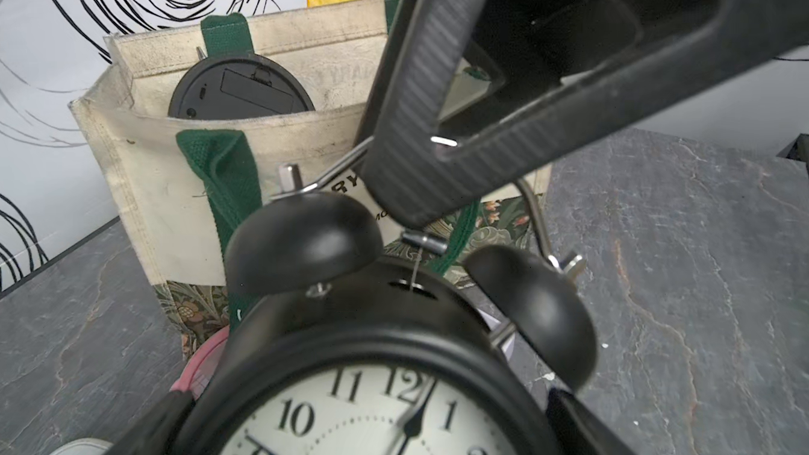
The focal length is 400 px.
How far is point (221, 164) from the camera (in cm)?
21.6
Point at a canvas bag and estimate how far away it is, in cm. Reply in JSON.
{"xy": [327, 43], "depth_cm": 37.5}
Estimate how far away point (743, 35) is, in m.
0.063
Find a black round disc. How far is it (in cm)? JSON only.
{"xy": [231, 88], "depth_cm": 30.5}
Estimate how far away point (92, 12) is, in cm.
49.0
